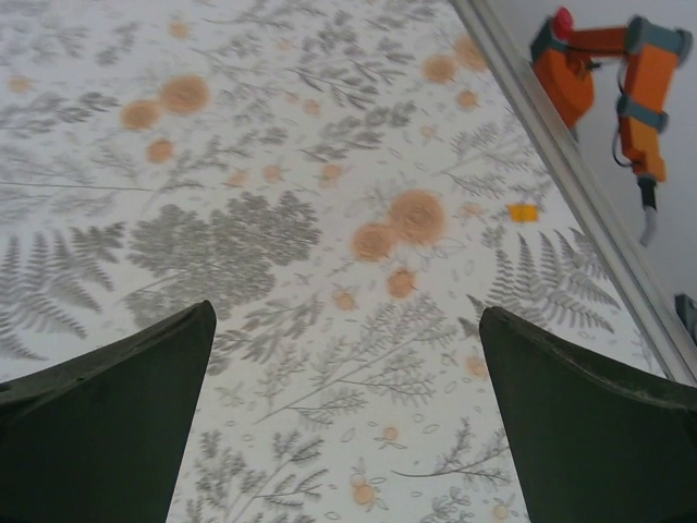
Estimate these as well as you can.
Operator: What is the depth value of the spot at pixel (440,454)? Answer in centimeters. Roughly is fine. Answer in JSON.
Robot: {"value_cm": 30}
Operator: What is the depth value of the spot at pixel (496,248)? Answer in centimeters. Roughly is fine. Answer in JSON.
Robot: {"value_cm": 34}
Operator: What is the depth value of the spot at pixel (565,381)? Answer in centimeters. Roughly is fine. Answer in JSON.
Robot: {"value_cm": 9}
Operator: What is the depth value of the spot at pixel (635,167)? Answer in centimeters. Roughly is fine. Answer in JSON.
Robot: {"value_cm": 36}
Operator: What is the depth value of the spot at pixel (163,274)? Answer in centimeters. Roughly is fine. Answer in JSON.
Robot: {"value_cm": 32}
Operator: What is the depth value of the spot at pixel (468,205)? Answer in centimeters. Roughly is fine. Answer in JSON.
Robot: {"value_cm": 35}
